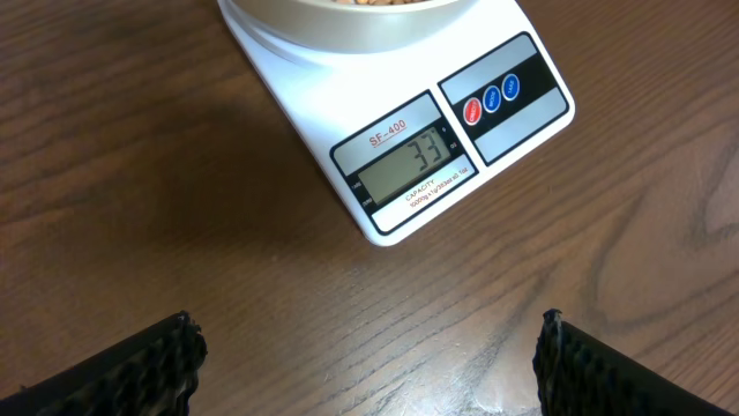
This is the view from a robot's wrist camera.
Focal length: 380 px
> Identify the display and give its position relative to the camera as x, y, z in cm, using the axes x right, y down, z forward.
(2.1, -2.6, 20.6)
